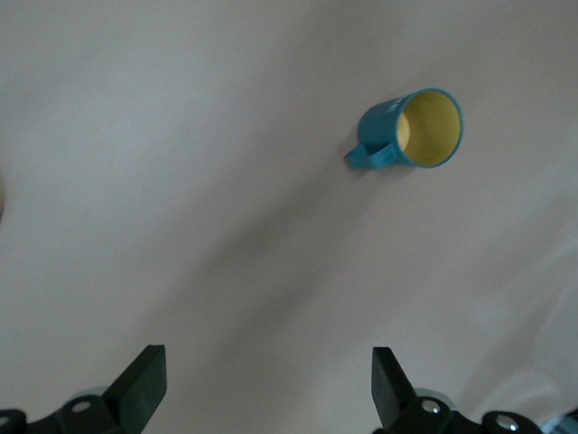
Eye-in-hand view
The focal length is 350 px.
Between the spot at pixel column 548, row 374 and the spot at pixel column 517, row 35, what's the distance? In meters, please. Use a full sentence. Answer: Going straight from the spot at pixel column 548, row 374 to the spot at pixel column 517, row 35 covers 0.548 meters.
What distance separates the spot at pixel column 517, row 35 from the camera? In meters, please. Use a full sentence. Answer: The distance between the lens and the spot at pixel column 517, row 35 is 0.473 meters.
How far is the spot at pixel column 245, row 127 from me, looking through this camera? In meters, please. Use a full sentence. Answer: The depth at the spot at pixel column 245, row 127 is 0.395 meters.
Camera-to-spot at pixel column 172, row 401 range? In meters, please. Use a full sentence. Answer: Seen from the camera, the spot at pixel column 172, row 401 lies at a depth of 0.425 meters.
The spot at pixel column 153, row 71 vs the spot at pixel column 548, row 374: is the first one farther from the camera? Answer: no
